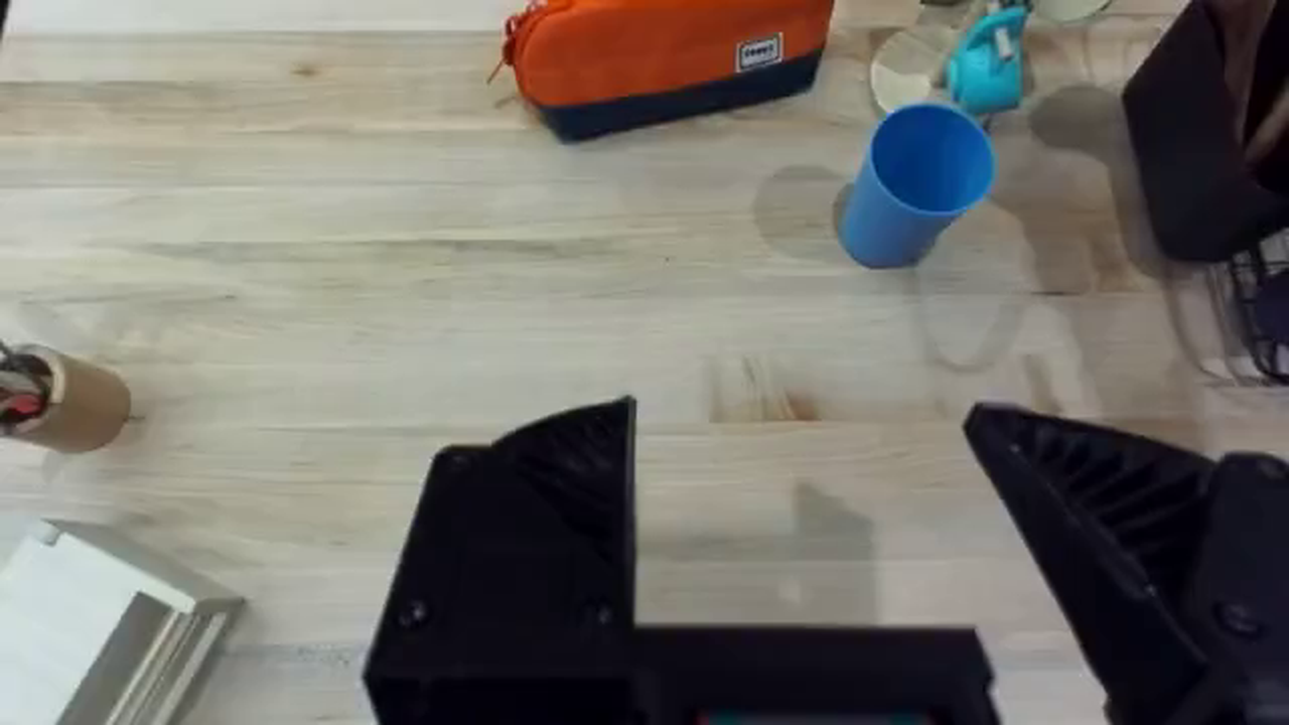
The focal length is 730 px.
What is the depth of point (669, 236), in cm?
53.8
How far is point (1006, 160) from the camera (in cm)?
55.5
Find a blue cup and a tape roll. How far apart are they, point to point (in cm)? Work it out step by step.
Blue cup: at (917, 186), depth ≈ 50.6 cm
Tape roll: at (59, 399), depth ≈ 45.7 cm
Difference in the image plane ≈ 57.2 cm
Depth difference = 50.6 - 45.7 = 4.9 cm
Distance = sqrt(difference in the image plane^2 + depth difference^2) = sqrt(57.2^2 + 4.9^2) = 57.4 cm
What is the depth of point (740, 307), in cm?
52.3
